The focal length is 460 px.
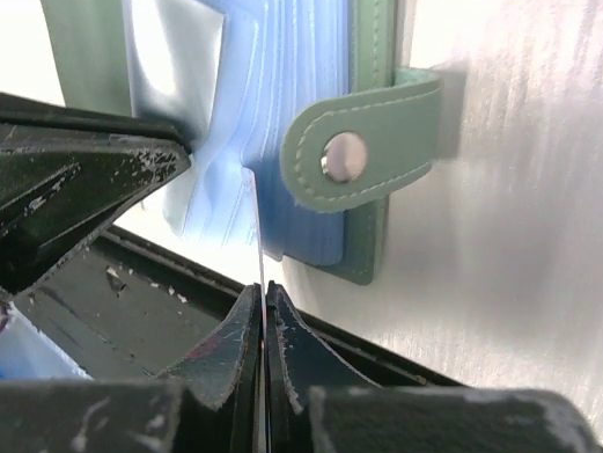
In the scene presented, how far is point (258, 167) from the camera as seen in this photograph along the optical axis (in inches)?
5.66

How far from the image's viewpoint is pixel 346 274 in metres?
0.139

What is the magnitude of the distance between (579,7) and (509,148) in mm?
29

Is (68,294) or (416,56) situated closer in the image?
(416,56)

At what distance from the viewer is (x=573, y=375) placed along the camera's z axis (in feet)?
0.358

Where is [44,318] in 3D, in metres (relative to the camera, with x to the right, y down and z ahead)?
(-0.210, 0.075, 0.357)

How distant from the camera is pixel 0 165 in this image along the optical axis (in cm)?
13.2

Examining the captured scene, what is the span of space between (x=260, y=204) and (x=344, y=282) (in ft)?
0.121

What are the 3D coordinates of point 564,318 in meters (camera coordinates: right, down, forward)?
(0.060, 0.021, 0.106)

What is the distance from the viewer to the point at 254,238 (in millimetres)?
159

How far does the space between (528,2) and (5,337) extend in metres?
0.578

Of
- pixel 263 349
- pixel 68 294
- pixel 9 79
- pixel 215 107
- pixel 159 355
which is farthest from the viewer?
pixel 68 294

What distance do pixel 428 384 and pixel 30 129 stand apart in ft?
0.471

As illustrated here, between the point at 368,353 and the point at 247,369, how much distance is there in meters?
0.079

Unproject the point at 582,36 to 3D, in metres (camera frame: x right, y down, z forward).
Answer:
(0.053, -0.036, 0.087)

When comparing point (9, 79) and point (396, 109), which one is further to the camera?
point (9, 79)

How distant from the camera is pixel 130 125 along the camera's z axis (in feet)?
0.492

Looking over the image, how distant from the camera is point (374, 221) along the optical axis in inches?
4.95

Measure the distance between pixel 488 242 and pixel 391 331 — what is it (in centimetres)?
4.4

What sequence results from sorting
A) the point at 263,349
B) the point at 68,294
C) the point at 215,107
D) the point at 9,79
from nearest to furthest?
the point at 263,349 → the point at 215,107 → the point at 9,79 → the point at 68,294

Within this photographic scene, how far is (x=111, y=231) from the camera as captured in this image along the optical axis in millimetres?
248

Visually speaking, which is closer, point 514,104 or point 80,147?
point 514,104

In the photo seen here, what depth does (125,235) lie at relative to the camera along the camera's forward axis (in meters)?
0.239
